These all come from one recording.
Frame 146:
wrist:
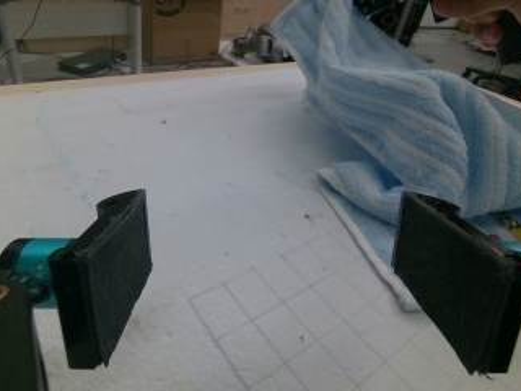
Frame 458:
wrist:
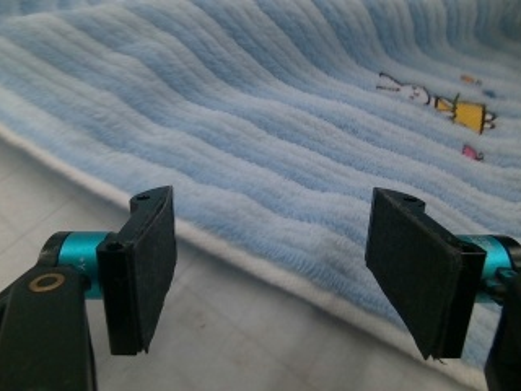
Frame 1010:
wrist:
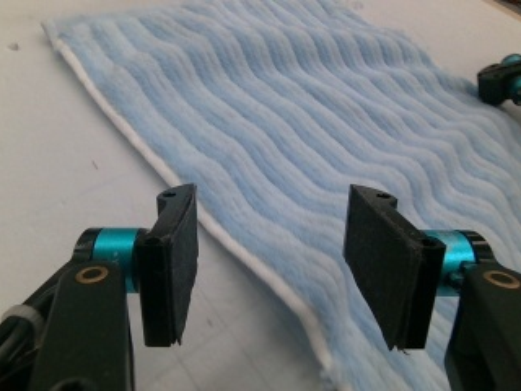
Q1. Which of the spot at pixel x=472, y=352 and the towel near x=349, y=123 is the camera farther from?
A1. The towel near x=349, y=123.

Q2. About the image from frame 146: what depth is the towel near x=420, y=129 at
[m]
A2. 0.232 metres.

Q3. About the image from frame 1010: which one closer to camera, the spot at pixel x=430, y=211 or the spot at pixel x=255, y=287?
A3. The spot at pixel x=255, y=287.

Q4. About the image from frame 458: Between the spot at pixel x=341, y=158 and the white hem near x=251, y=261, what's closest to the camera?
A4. The white hem near x=251, y=261.

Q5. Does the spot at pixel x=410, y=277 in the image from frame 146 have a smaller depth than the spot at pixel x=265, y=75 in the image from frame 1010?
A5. Yes.

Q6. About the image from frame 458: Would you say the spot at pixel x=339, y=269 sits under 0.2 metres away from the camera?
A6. Yes.

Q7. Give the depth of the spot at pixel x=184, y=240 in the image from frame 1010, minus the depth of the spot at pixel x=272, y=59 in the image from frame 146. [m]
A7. -2.457 metres.

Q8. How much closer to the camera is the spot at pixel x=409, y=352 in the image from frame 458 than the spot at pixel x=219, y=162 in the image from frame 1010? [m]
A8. 0.066 metres.

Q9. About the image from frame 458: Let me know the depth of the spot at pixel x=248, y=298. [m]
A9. 0.113 metres.

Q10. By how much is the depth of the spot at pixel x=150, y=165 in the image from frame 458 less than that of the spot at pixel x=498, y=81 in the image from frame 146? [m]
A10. 3.016 metres.

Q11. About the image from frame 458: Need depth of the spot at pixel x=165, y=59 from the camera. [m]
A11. 0.154 metres.

